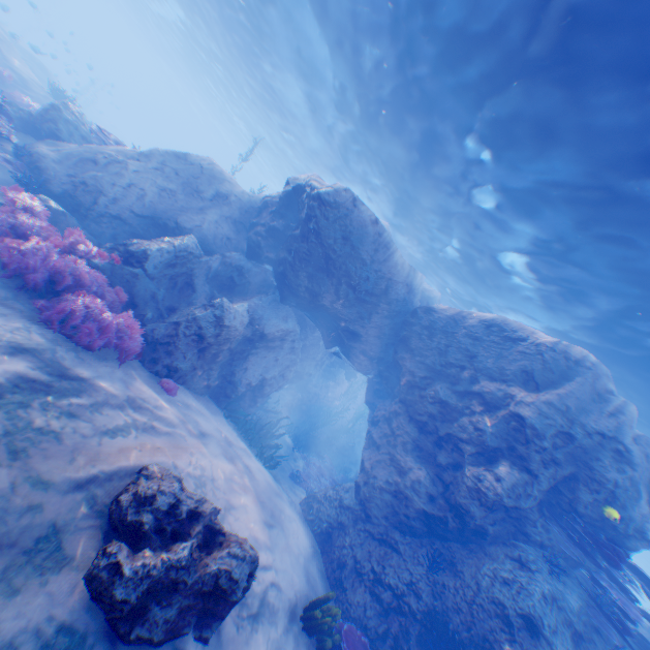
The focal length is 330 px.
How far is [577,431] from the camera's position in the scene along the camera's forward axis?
7736mm

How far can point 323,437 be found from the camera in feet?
69.1

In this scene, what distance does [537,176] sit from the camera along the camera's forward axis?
9399 mm

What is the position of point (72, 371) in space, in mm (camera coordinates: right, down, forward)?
(-4096, 754, 5355)

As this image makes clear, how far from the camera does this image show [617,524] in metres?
7.69

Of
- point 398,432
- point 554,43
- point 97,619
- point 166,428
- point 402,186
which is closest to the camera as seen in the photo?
point 97,619

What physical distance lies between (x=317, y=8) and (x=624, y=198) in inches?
467

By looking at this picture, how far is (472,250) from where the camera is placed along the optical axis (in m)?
15.7

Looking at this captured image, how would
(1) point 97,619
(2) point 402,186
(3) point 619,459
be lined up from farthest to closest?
(2) point 402,186, (3) point 619,459, (1) point 97,619

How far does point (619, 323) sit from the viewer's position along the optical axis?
1116 centimetres

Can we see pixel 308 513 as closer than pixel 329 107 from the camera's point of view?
Yes

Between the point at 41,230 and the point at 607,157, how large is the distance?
12455 millimetres

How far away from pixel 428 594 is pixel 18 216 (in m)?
11.7

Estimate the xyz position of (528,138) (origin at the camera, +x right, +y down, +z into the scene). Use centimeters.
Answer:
(538, -492, 874)

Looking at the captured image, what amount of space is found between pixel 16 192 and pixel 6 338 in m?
4.17

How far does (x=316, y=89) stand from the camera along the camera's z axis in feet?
54.3

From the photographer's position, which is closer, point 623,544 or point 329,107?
point 623,544

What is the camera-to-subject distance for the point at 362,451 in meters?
11.0

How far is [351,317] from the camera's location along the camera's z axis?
10714 millimetres

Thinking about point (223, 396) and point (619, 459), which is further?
point (223, 396)

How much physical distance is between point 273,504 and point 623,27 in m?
11.2

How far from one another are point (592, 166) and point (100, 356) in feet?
38.1

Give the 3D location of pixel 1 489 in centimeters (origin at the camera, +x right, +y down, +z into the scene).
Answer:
(-327, 166, 334)
